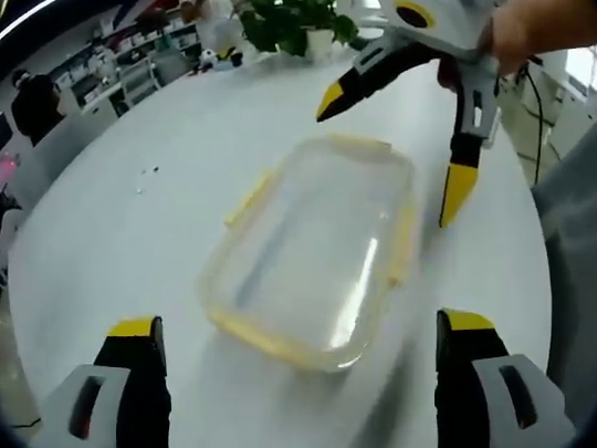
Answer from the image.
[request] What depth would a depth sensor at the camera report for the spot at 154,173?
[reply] 0.336 m
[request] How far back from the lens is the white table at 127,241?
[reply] 0.251 m
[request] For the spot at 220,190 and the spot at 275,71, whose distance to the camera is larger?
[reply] The spot at 275,71
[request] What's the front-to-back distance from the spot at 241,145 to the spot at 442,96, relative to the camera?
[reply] 0.057 m
